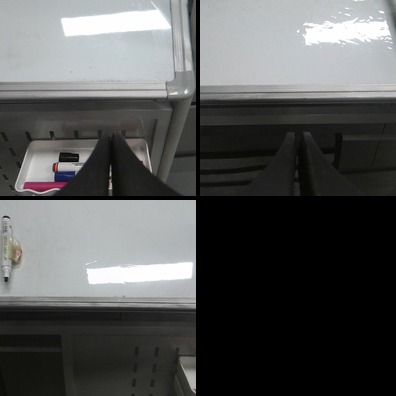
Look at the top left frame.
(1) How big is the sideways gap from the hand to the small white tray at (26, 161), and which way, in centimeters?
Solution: Left: 13.3 cm
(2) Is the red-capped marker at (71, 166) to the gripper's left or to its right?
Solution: Left
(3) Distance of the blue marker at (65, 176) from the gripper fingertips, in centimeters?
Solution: 22.8 cm
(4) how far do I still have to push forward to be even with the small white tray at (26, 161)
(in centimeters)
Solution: 16.5 cm
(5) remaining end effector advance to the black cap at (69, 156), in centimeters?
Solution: 18.0 cm
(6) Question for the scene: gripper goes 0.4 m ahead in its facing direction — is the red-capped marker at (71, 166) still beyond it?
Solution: No
